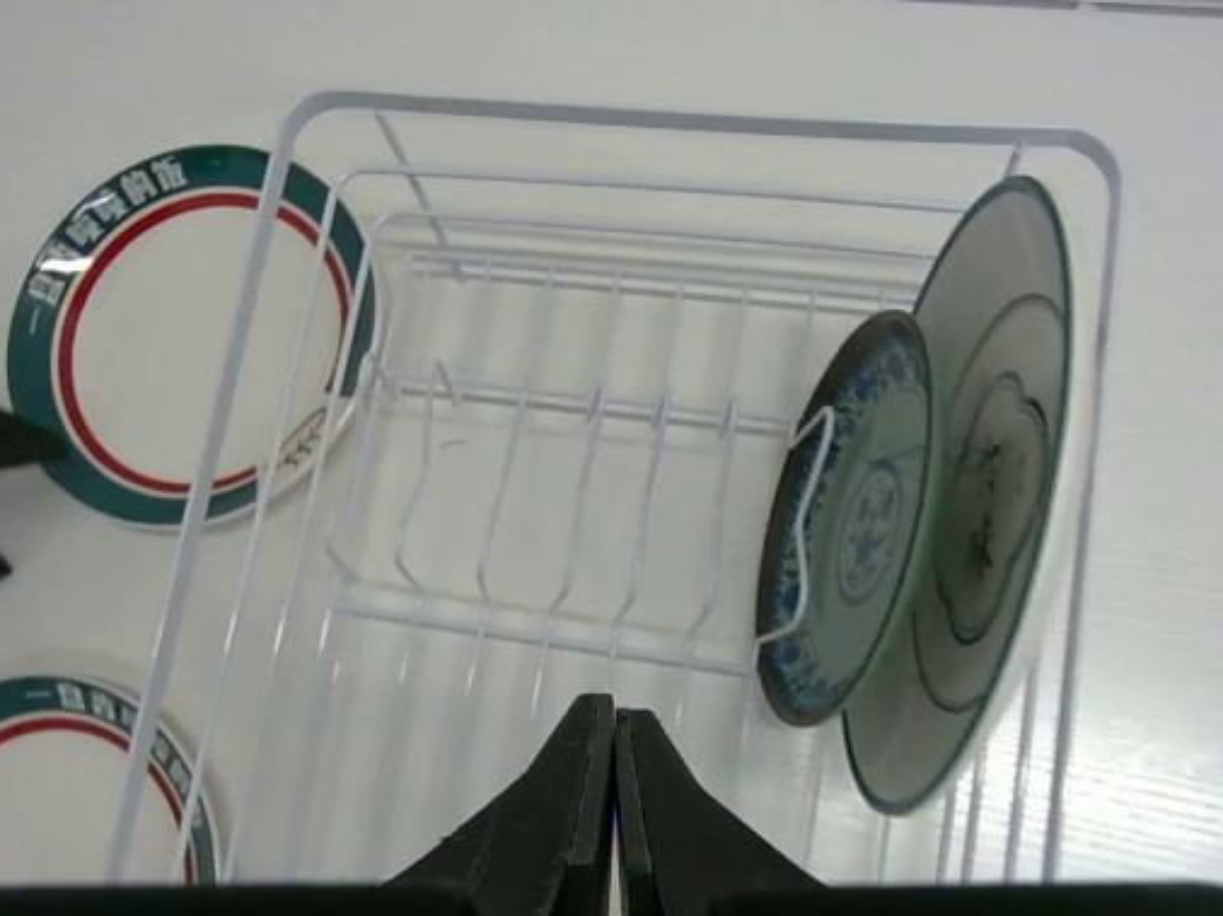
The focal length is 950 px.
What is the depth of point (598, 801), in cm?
10.6
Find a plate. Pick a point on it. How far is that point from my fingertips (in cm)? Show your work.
Where the fingertips would meet: at (606, 730), depth ≈ 14.9 cm
Plate: at (861, 530), depth ≈ 32.2 cm
Forward = object depth - fingertip depth = 32.2 - 14.9 = 17.3 cm
Right of the fingertips ≈ 8.3 cm
Down from the fingertips ≈ -4.2 cm
Distance = √(forward² + right² + down²) = √(17.3² + 8.3² + (-4.2)²) = 19.6 cm
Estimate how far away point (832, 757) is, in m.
0.41
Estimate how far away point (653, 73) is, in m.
0.47
